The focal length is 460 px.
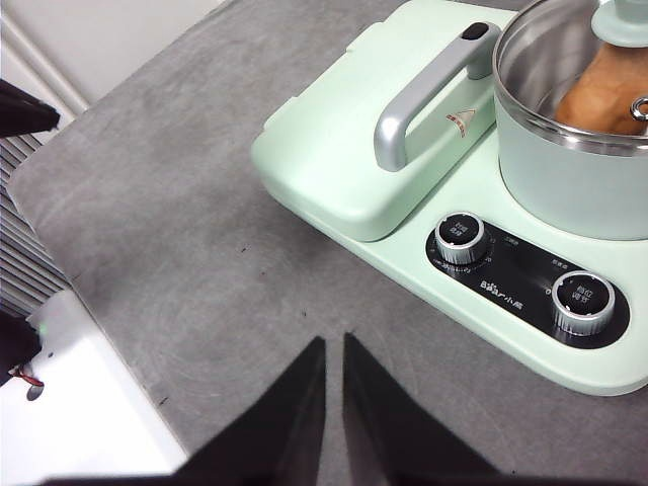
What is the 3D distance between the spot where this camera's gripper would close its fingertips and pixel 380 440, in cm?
5.0

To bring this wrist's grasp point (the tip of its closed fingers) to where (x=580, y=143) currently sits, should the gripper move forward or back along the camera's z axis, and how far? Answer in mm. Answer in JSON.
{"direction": "forward", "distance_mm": 127}

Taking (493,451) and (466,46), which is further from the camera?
(466,46)

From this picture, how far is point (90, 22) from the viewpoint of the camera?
3.655 feet

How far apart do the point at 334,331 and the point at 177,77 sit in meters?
0.56

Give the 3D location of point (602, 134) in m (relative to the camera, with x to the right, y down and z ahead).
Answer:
(0.142, -0.057, 0.241)

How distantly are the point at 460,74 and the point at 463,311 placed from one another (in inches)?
7.61

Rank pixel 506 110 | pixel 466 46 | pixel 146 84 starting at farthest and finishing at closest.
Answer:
pixel 146 84 > pixel 466 46 > pixel 506 110

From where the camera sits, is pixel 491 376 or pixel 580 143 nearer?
pixel 580 143

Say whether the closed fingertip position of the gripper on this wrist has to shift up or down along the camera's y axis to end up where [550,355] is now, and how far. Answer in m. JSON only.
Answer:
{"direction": "down", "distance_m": 0.038}

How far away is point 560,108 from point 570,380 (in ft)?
0.55

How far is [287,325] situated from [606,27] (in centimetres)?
31.5

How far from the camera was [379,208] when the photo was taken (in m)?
0.34

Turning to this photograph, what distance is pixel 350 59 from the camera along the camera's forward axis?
461 mm

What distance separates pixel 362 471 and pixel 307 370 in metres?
0.02

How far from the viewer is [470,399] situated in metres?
0.32

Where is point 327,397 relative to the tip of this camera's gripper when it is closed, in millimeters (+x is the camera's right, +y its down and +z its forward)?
(-5, 93, 236)

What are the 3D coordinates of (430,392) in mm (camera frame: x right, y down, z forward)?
(72, 111, 335)

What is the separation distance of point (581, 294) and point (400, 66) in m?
0.26

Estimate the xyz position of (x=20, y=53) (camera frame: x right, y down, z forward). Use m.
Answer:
(-0.760, -0.460, 1.111)

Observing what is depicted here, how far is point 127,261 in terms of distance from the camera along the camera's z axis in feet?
1.74

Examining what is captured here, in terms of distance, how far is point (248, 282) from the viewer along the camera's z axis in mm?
451

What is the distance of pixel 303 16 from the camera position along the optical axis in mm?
723

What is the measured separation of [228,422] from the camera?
0.38m

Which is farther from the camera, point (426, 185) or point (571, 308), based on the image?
point (426, 185)

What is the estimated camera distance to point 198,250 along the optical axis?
1.645ft

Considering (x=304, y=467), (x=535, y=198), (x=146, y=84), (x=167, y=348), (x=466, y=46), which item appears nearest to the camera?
(x=304, y=467)
